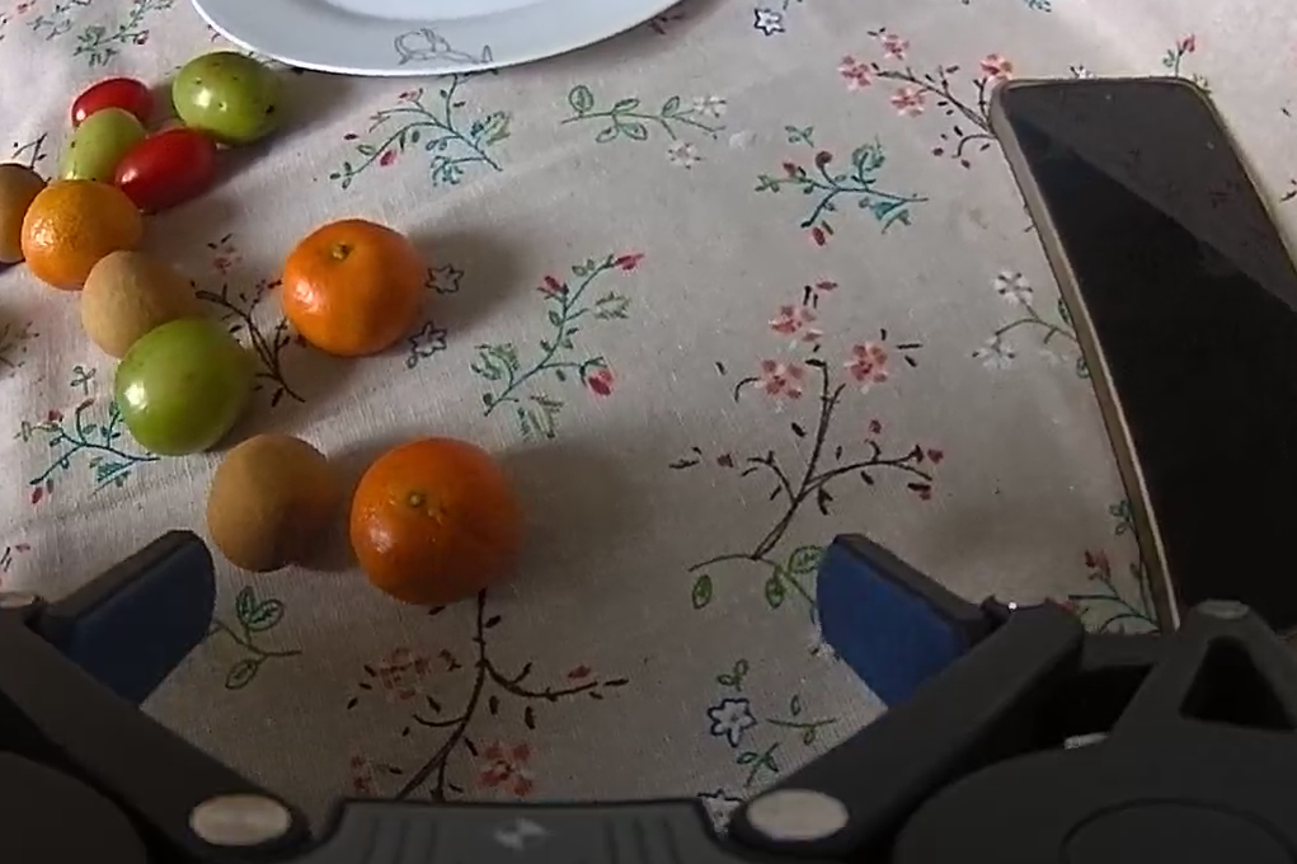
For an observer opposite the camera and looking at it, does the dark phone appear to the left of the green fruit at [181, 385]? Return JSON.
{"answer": "yes"}

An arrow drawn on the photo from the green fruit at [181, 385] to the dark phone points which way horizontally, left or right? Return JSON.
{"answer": "right"}

